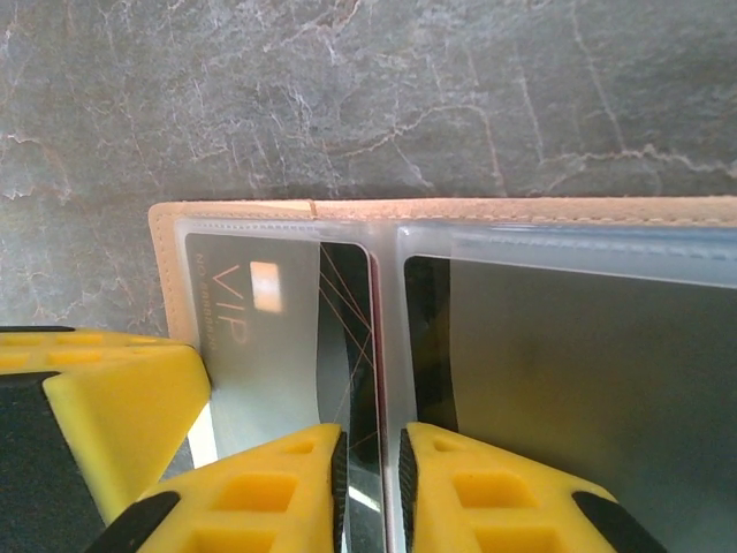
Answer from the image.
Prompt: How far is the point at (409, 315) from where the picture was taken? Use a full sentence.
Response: From the lens, the point at (409, 315) is about 0.082 m away.

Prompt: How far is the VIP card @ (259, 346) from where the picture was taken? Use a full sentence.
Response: From the lens, the VIP card @ (259, 346) is about 0.110 m away.

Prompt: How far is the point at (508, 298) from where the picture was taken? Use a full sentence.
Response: From the lens, the point at (508, 298) is about 0.070 m away.

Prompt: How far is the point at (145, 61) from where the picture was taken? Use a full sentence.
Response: From the lens, the point at (145, 61) is about 0.114 m away.

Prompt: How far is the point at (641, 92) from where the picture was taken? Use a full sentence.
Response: From the lens, the point at (641, 92) is about 0.061 m away.

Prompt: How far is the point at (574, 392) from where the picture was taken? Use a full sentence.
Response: From the lens, the point at (574, 392) is about 0.067 m away.

